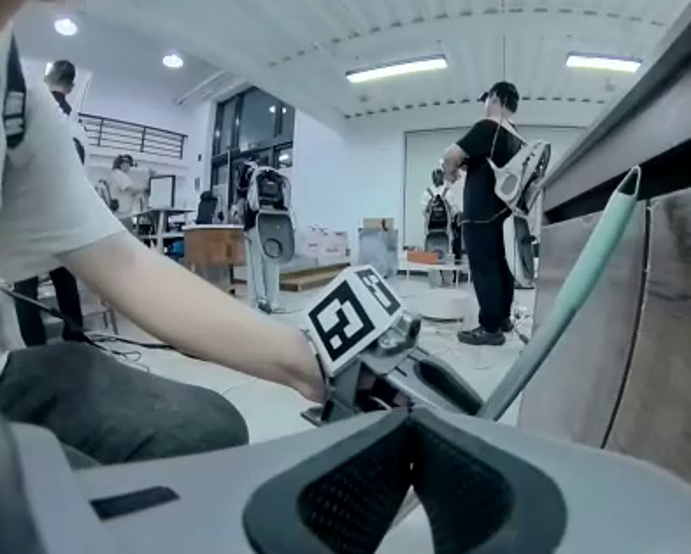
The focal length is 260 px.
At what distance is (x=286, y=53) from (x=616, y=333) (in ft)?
13.481

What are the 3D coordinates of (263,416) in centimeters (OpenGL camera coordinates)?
(-32.1, -51.3, -94.4)

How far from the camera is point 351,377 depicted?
0.208 metres

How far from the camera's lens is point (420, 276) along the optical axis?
4.587 meters

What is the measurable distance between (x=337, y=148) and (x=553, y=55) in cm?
401.8

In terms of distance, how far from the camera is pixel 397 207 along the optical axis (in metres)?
4.629

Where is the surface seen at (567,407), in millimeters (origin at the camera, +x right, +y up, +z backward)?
(280, -177, -248)

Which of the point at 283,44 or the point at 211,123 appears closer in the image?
the point at 283,44

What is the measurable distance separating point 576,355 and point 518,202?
4.190ft

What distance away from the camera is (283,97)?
353.2 centimetres

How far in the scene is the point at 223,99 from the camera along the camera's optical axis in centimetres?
731.1

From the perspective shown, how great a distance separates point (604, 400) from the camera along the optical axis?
0.532 feet

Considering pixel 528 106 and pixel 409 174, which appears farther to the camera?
pixel 409 174

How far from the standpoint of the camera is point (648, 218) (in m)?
0.117

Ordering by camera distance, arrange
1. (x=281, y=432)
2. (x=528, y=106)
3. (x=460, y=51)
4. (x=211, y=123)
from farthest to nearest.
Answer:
(x=211, y=123) > (x=528, y=106) > (x=460, y=51) > (x=281, y=432)

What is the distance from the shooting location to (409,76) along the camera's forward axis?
320.8cm

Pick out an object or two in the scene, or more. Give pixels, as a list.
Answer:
- handle (574, 286)

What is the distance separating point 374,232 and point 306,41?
2841 millimetres
